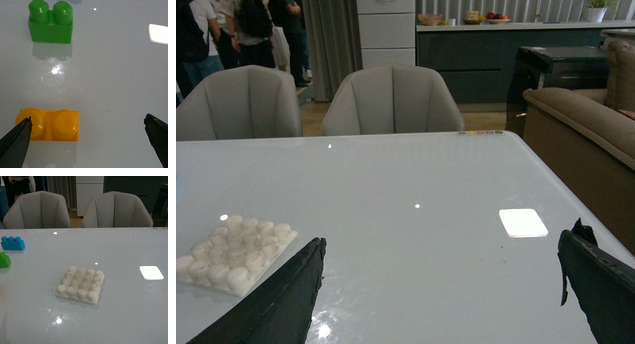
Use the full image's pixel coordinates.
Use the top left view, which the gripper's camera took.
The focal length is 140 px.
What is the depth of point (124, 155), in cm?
17.9
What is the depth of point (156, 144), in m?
0.089
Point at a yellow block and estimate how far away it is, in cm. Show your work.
Position in the image: (49, 124)
Opposite edges: (46, 140), (47, 110)
Size in pixels = sqrt((47 - 46)**2 + (140 - 110)**2) = 30 px
Physical size ~ 2.9 cm
Depth = focal length * physical size / size in pixels = 140 * 2.9 / 30 = 13.5 cm
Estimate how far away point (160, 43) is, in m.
0.261
